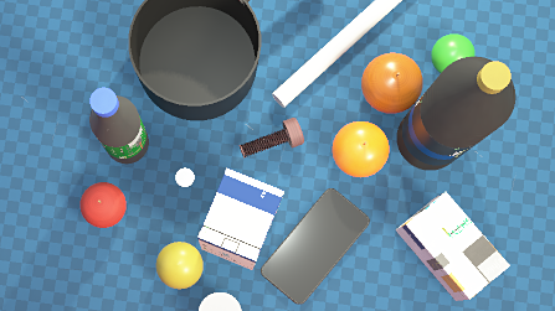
**What's the distance from my viewpoint to the pot at pixel (207, 35), in m?**
About 1.25 meters.

**How much is the distance from the phone at pixel (314, 245) to the box at pixel (240, 218), in m?**
About 0.19 meters.

**For this image, determine the depth of the point at (419, 161). (in m)**
About 1.20 meters.

**Could you check if the ball at pixel (179, 265) is closer to the camera than 0.65 meters? (yes/no)**
No.

**I'm trying to tell which is farther from the camera, the point at (204, 115) or the box at pixel (240, 218).**
The point at (204, 115).

**What's the distance to the phone at pixel (314, 245) from the camera position, in m?**
About 1.20 meters.

